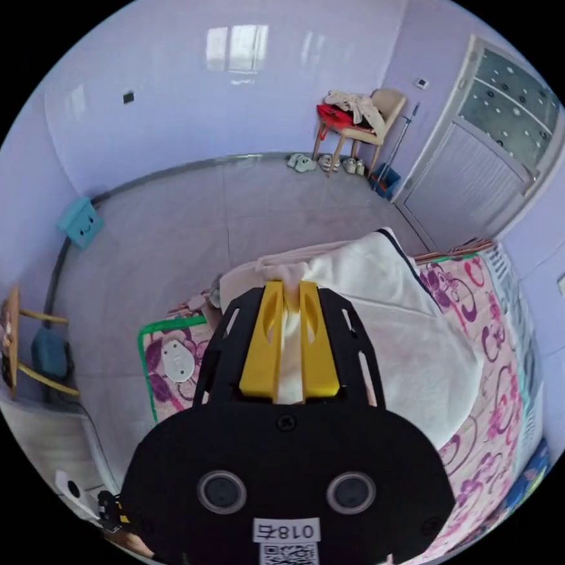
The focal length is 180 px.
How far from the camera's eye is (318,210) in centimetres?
120.3

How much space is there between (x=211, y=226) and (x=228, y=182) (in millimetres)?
494

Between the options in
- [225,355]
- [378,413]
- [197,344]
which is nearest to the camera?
[378,413]

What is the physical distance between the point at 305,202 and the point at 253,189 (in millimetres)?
403

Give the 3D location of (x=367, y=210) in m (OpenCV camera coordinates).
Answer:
(0.670, -0.576, 1.281)

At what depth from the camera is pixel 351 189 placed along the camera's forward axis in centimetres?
139.6

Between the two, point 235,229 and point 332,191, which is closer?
point 235,229

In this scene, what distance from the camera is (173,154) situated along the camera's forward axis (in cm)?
119.6

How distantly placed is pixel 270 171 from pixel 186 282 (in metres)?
1.142

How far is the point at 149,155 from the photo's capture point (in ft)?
3.648

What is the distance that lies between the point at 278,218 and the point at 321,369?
115.3cm

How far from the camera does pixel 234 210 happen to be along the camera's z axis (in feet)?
3.698

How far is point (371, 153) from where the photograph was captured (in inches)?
53.06

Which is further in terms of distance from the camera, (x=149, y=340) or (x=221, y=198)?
(x=221, y=198)

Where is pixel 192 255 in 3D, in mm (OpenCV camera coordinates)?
(-505, -152, 944)

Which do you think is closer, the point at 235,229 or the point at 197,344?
the point at 197,344

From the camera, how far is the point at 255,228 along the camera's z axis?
1.071m

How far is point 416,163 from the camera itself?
97.5 centimetres

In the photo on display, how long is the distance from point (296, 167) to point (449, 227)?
4.301ft

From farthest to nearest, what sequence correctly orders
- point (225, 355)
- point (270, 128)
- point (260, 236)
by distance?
point (270, 128) → point (260, 236) → point (225, 355)

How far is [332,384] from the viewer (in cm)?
5.9

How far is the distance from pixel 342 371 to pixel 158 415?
28.1 cm

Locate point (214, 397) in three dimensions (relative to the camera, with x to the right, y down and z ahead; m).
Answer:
(-0.025, 0.041, 0.056)
